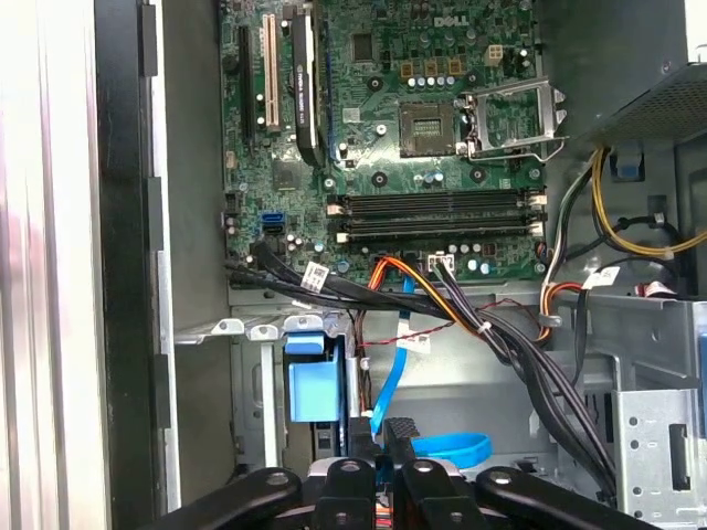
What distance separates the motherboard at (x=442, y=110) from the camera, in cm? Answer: 33.6cm.
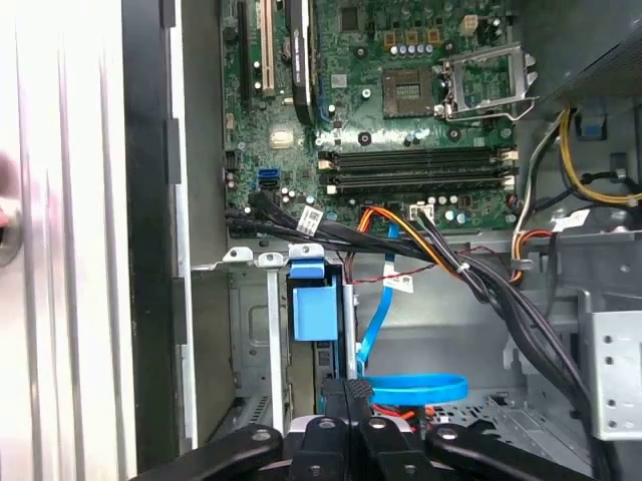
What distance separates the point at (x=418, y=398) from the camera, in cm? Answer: 20.2cm.
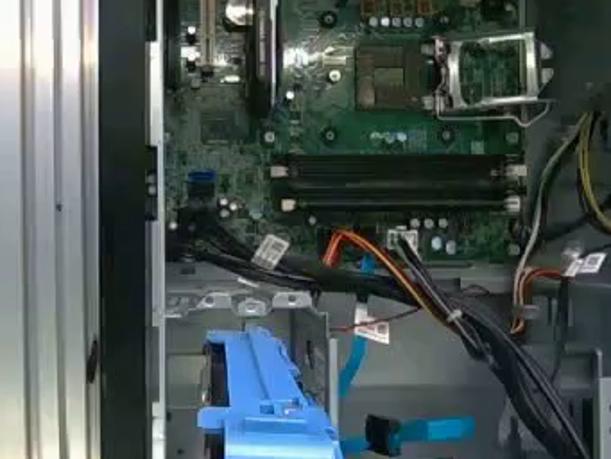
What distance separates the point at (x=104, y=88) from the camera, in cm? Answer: 28.7cm.
